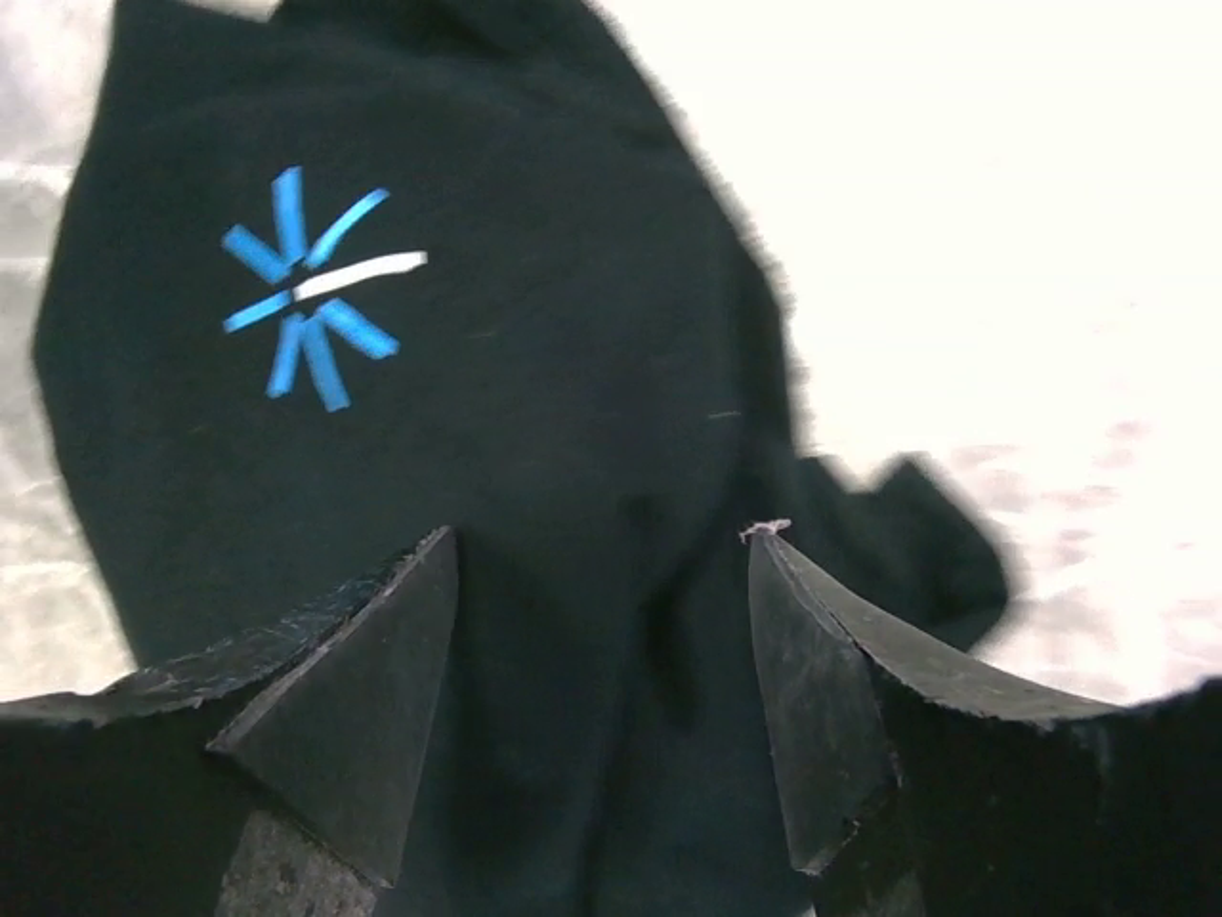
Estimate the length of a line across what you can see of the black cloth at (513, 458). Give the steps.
Real size: about 20.3 cm
Edge pixels: (58, 458), (797, 458)
Apparent size = 797 - 58 = 739 px
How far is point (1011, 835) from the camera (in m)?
0.053
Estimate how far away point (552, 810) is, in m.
0.160
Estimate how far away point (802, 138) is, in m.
0.236
